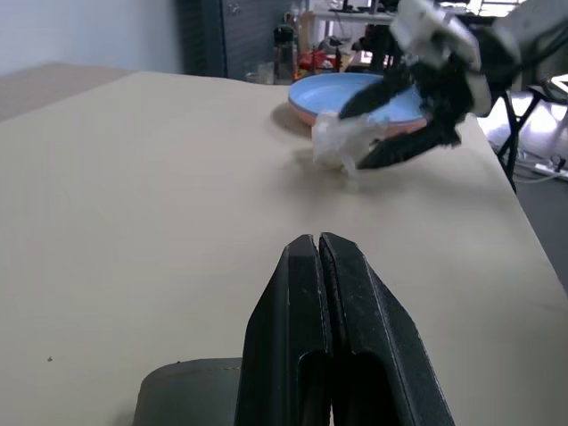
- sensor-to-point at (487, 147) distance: 405 mm
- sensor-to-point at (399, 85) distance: 307 mm
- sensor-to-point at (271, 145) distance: 388 mm
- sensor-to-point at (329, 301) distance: 69 mm
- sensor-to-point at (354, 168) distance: 329 mm
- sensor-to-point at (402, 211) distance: 286 mm
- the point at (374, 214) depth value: 281 mm
